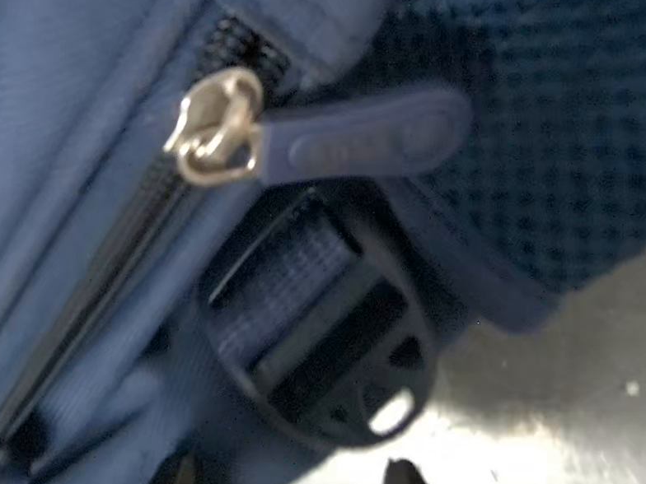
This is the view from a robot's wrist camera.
> Give me the range from the camera to the point at 442,424.
I'd say 5 inches.
> What's the straight distance from the point at 290,48 over to the point at 442,424?
About 4 inches, straight-line.
> Estimate the distance between the camera and the point at 298,15.
I'd estimate 2 inches.
> Find the depth of the point at 126,23.
Roughly 2 inches from the viewpoint.
> The point at 228,59 closer than 3 inches to the lens? (yes/no)
yes
